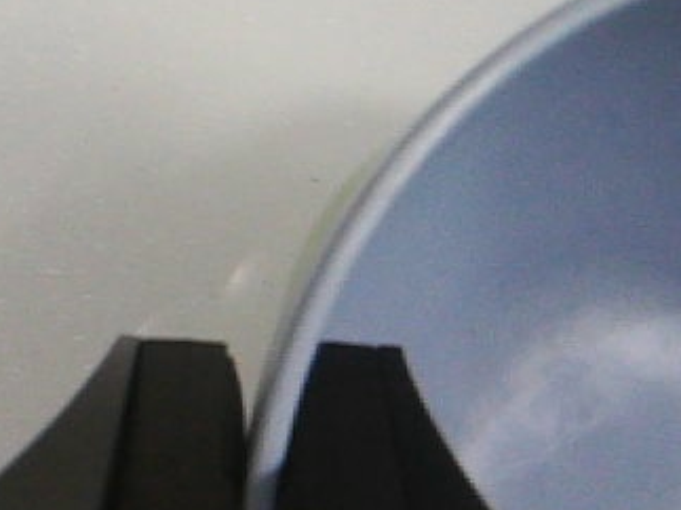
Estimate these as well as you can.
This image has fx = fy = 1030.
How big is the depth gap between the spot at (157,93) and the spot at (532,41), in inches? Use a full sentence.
With the spot at (532,41) set to zero depth, the spot at (157,93) sits at 6.8 inches.
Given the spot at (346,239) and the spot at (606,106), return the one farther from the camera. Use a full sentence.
Of the pair the spot at (346,239) and the spot at (606,106), the one farther out is the spot at (606,106).
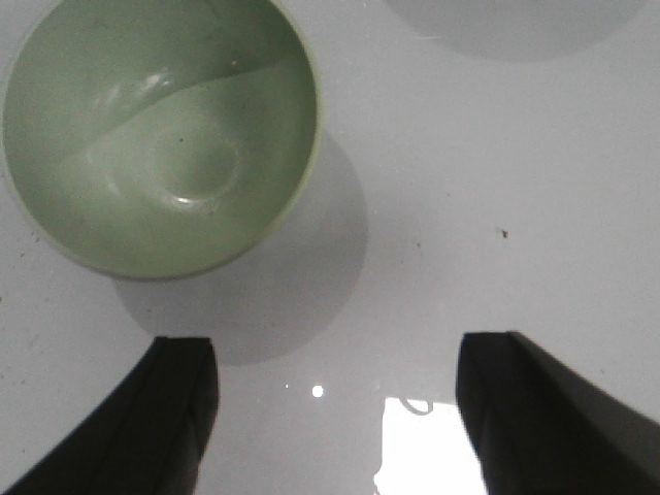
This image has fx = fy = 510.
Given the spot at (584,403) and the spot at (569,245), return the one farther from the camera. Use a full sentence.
Of the pair the spot at (584,403) and the spot at (569,245), the one farther out is the spot at (569,245).
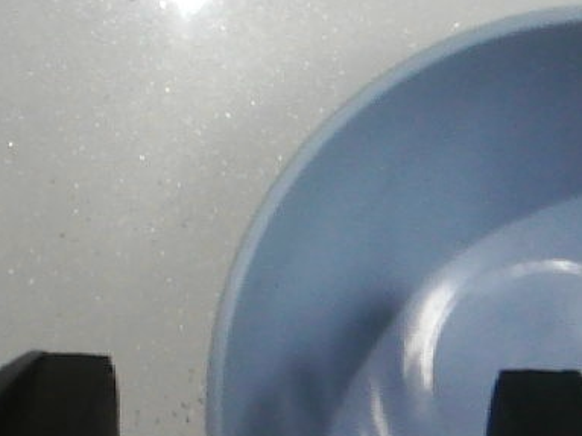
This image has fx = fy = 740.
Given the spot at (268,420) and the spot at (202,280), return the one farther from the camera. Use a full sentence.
Of the pair the spot at (268,420) and the spot at (202,280), the one farther out is the spot at (202,280).
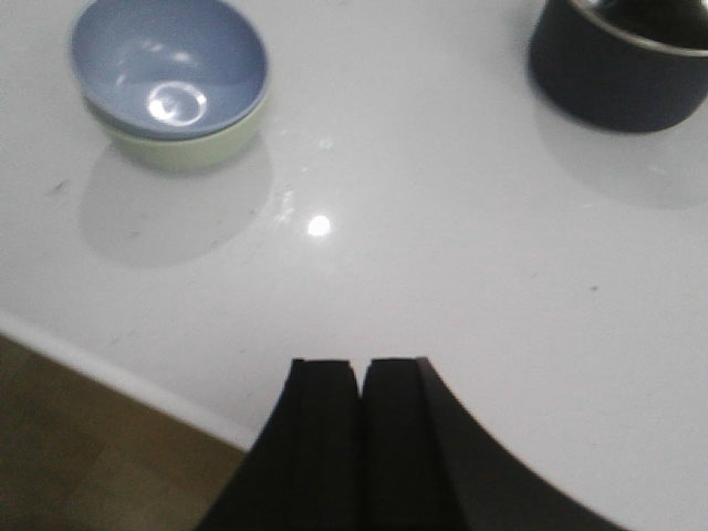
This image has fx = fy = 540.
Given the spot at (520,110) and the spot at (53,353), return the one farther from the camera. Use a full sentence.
Of the pair the spot at (520,110) and the spot at (53,353), the one farther out is the spot at (520,110).
